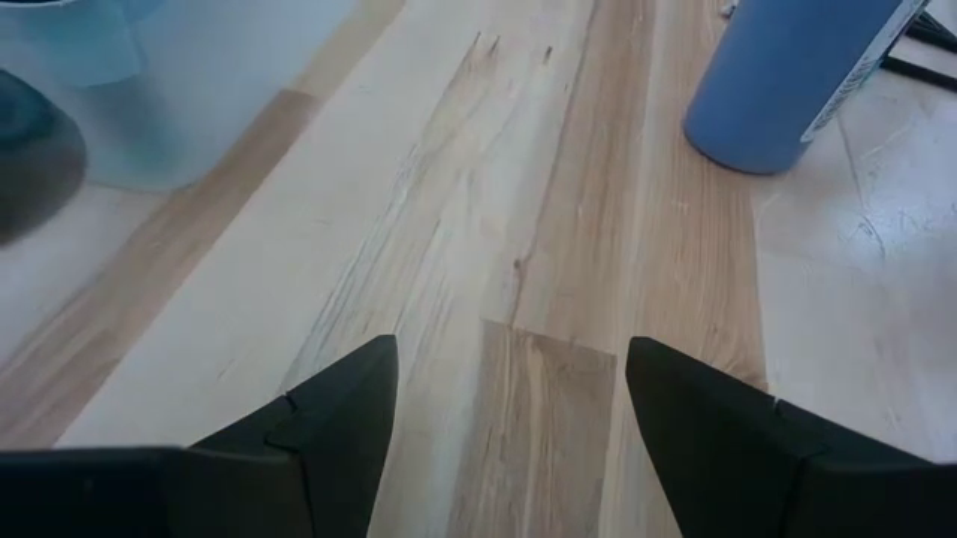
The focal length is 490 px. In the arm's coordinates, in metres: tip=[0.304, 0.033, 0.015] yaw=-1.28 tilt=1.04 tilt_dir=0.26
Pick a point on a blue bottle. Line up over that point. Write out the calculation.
Blue bottle: pixel (802, 47)
Going straight down, the gripper lands at: (514, 406)
Gap right in the picture ≈ 0.089 m
Gap up in the picture ≈ 0.095 m
Picture right, in the arm's axes = (cos(yaw), sin(yaw)) = (cos(-1.28), sin(-1.28)) = (0.287, -0.958)
Picture up, in the arm's axes = (-sin(yaw), cos(yaw)) = (0.958, 0.287)
Move = gap right × picture right + gap up × picture up = 0.089 × (0.287, -0.958) + 0.095 × (0.958, 0.287) = (0.117, -0.058) m
New position = tip + move = (0.304, 0.033) + (0.117, -0.058) = (0.421, -0.025) m
Distance to move = √(0.117² + (-0.058)²) = 0.131 m
Lined up already (within 0.02 m)? 0.131 ≥ 0.02, so no
